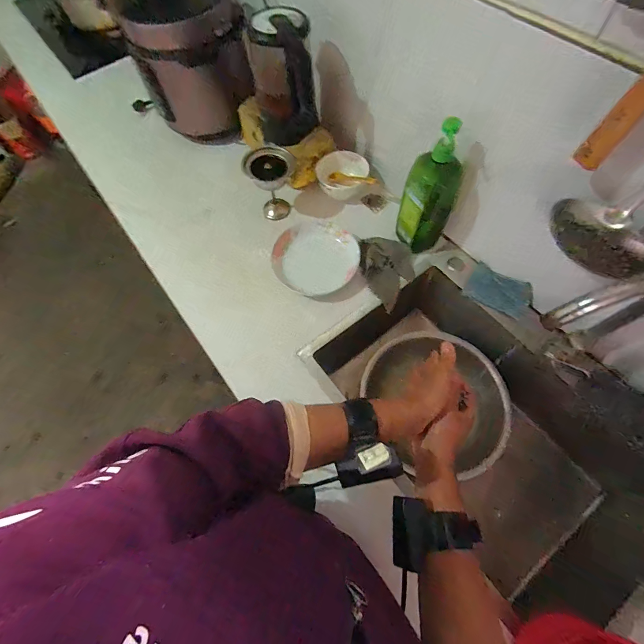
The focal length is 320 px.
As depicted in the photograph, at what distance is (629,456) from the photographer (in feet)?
1.824

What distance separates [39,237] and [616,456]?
7.525 ft

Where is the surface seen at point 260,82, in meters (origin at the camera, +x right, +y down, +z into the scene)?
(-0.133, -0.519, 0.705)

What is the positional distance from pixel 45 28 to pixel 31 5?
58 mm

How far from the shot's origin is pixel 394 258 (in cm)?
72.8

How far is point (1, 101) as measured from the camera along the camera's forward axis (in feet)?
5.479

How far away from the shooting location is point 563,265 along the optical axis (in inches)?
26.60

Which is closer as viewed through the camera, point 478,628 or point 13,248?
point 478,628

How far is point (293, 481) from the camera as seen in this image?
1.129 feet

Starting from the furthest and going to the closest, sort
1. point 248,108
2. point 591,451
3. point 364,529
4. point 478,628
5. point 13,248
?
point 13,248, point 248,108, point 591,451, point 364,529, point 478,628

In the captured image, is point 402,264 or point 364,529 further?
point 402,264

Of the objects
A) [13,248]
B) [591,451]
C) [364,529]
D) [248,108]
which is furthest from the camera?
[13,248]

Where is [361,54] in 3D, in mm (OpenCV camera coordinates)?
(85, -570, 693)

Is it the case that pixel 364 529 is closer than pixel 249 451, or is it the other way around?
pixel 249 451

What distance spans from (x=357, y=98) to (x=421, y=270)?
0.423 m

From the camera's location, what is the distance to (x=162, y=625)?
0.162 metres

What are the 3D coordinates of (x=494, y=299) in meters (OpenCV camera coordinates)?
(0.371, -0.048, 0.698)

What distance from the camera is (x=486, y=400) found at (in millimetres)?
714

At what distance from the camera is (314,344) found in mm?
672

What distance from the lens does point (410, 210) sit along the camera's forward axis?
652 mm

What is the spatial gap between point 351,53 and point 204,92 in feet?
1.290

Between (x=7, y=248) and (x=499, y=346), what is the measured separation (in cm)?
228.7

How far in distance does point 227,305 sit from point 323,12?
64.5 cm
